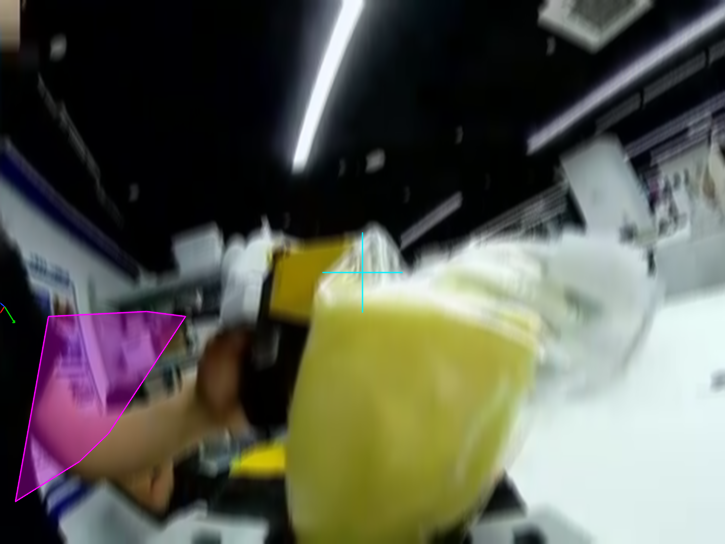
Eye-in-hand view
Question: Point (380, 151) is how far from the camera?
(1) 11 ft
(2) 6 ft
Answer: 1

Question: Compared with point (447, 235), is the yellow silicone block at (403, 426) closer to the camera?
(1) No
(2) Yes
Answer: 2

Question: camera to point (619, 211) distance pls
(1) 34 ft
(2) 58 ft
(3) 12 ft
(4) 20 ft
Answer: 3

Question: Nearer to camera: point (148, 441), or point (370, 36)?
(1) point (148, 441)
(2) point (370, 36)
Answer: 1

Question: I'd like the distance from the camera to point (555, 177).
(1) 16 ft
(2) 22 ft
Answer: 1

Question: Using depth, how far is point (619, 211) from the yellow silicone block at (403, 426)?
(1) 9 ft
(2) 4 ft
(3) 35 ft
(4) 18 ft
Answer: 4

